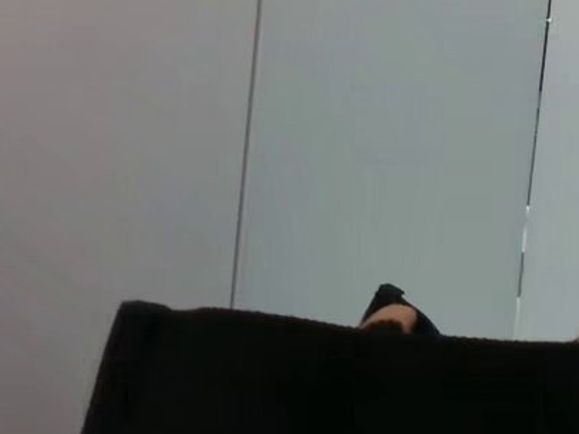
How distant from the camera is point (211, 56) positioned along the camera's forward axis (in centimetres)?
49.9

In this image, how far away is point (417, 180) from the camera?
2.248ft

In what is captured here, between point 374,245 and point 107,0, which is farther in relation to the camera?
point 374,245

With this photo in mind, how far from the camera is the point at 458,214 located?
2.436ft

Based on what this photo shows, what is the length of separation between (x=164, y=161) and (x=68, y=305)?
3.69 inches

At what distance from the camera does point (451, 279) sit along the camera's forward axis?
74.4cm

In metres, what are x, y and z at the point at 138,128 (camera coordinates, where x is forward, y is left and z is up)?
(0.464, 0.079, 0.046)

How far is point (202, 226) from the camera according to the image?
19.93 inches

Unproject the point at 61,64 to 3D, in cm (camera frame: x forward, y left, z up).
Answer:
(42.5, 10.7, 7.2)

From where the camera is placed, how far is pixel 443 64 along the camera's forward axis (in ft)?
2.295

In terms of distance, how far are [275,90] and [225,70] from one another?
1.77 inches

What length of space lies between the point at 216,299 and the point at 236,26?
161 millimetres

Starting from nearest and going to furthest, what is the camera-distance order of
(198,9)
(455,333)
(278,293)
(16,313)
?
1. (16,313)
2. (198,9)
3. (278,293)
4. (455,333)

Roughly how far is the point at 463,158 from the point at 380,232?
136 millimetres

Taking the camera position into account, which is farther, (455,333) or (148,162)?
(455,333)

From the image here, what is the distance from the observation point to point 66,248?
1.430 ft

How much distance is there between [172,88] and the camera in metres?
0.480

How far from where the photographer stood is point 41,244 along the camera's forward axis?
42.6cm

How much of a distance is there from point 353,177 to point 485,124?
0.206 meters

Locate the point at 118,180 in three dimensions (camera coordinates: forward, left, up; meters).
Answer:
(0.457, 0.088, 0.019)

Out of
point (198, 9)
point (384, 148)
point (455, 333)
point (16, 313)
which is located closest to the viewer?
point (16, 313)

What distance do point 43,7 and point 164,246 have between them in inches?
5.51

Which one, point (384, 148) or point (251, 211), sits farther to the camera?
point (384, 148)
